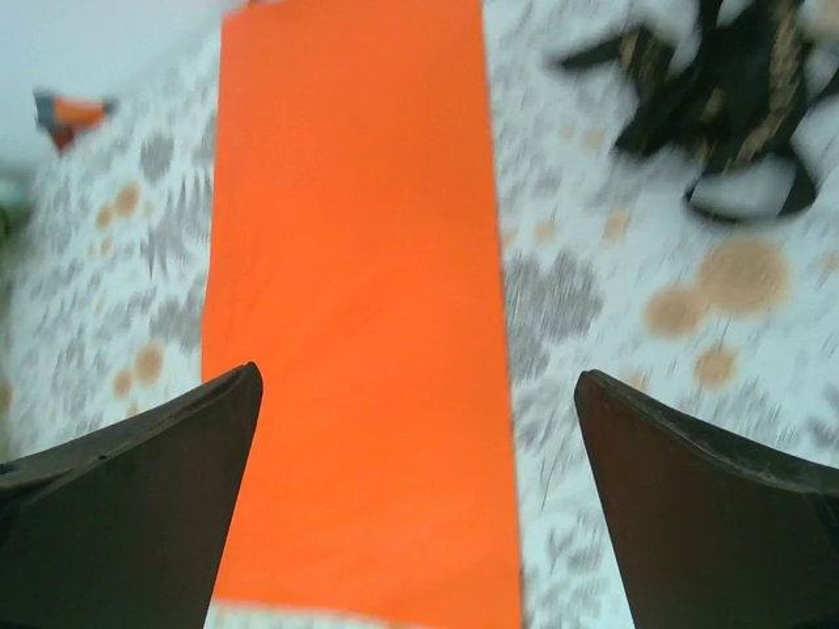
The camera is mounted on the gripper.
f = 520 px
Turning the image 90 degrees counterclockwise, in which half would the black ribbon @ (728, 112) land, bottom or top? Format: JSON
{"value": "top"}
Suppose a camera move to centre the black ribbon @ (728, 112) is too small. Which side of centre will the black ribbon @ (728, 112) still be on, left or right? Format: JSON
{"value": "right"}
